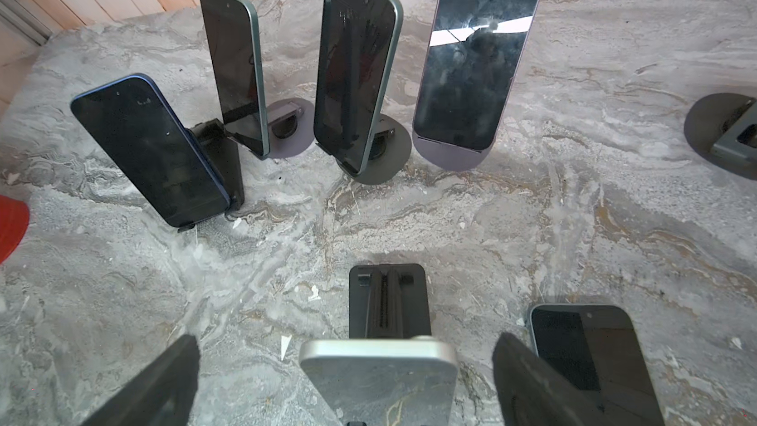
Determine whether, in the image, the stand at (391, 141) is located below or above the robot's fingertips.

Above

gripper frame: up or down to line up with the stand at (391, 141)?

Down

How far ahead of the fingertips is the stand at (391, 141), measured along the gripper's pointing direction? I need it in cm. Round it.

26 cm

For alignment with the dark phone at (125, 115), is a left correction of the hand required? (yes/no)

Yes

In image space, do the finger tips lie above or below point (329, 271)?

Below

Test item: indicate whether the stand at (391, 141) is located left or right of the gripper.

Right

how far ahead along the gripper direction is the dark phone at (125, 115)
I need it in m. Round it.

0.19 m

